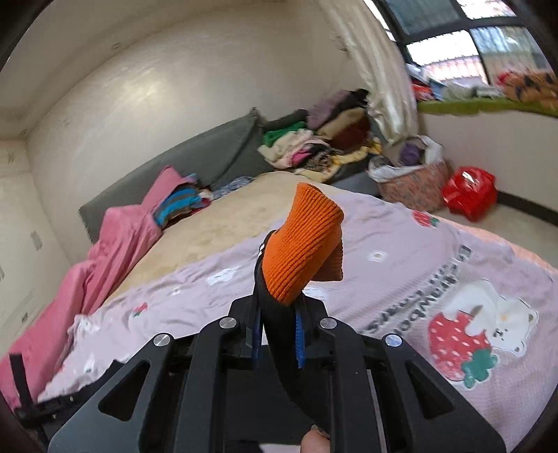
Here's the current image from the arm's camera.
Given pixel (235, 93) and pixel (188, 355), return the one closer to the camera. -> pixel (188, 355)
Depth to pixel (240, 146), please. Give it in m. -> approx. 1.8 m
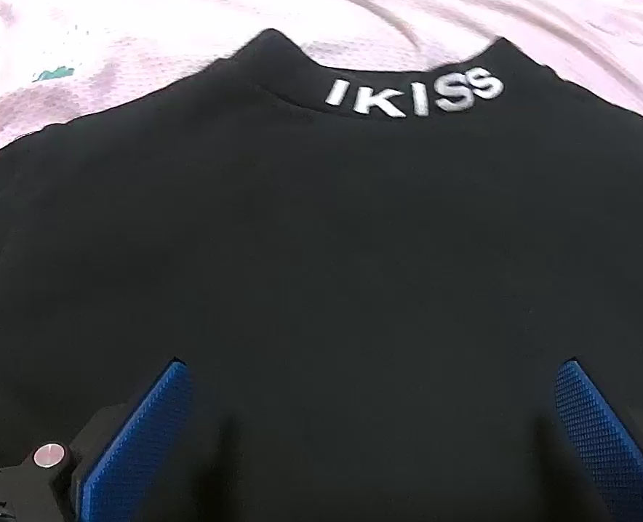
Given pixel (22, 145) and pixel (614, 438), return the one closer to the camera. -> pixel (614, 438)
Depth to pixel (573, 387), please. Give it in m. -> approx. 0.1 m
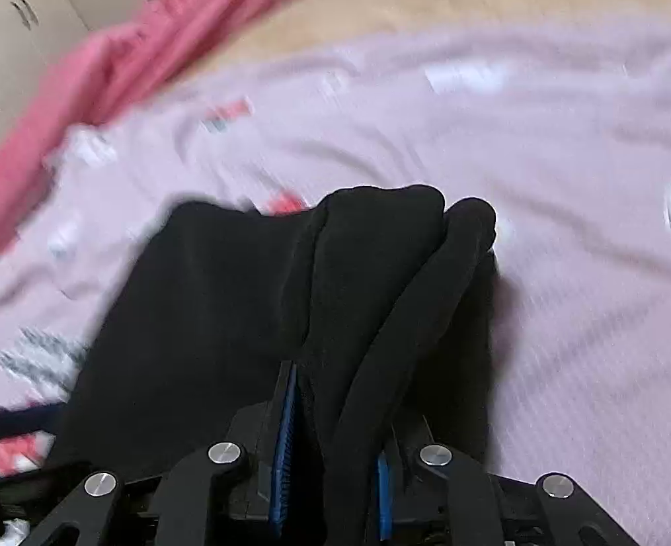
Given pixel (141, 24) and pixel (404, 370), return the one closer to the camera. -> pixel (404, 370)
